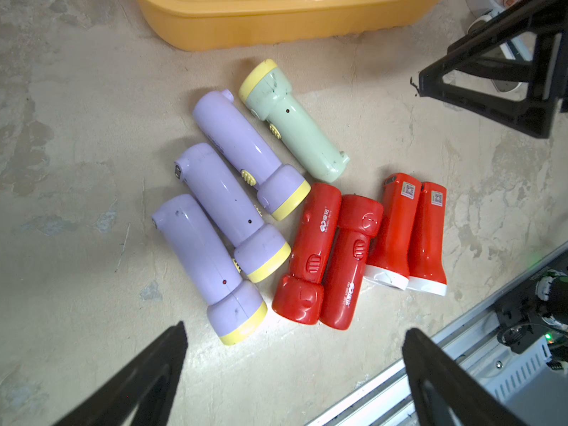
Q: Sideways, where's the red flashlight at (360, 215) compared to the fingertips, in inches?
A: Right 2.4 inches
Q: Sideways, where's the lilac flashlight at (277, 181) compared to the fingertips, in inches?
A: Left 0.7 inches
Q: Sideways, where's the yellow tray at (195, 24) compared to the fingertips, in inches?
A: Left 3.0 inches
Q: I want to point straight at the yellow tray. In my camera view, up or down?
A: Up
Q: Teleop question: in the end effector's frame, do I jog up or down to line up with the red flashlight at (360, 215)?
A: Down
